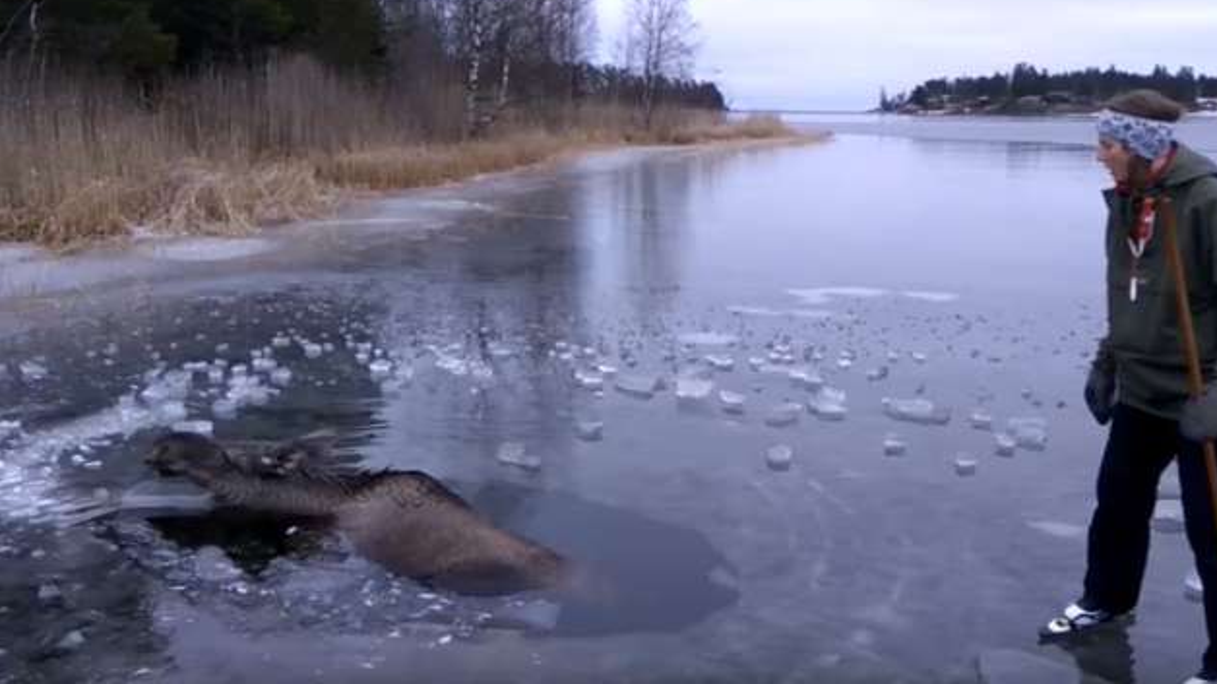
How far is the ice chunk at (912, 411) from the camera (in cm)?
703.5
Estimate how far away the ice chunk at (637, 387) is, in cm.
763.7
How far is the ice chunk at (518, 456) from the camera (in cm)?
612.5
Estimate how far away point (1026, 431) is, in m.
6.523
